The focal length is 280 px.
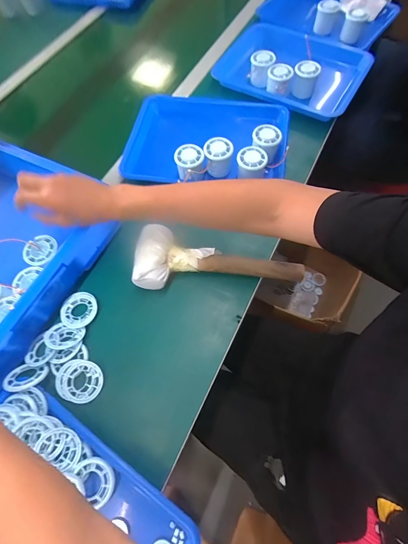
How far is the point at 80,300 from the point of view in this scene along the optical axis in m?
0.486

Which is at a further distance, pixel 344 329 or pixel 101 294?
pixel 344 329

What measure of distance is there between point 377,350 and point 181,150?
0.463 m

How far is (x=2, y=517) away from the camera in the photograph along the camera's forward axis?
247 millimetres

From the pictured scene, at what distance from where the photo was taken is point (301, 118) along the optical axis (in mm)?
658

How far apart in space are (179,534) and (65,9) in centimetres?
137.2

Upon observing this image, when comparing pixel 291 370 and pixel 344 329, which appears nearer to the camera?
pixel 291 370

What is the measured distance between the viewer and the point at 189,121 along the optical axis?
70.7 centimetres

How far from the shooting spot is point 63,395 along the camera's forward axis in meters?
0.431

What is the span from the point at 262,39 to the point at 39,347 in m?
0.915

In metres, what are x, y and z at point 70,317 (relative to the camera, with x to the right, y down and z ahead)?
(-0.220, 0.074, 0.477)

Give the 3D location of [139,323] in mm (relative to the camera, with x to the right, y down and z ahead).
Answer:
(-104, 82, 464)

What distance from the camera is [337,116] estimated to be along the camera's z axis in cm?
60.0

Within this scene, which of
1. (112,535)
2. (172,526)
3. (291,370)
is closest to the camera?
(112,535)

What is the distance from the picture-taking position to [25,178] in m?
0.403

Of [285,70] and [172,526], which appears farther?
[285,70]

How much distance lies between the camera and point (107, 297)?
0.484m

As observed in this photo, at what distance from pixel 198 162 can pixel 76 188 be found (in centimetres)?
23.5

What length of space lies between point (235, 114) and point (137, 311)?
510 mm

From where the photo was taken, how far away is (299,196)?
1.081 ft

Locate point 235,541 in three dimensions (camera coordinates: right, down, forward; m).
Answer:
(0.086, 0.728, 0.795)

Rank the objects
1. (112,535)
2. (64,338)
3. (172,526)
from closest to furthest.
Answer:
(112,535), (172,526), (64,338)

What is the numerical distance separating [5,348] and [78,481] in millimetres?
219
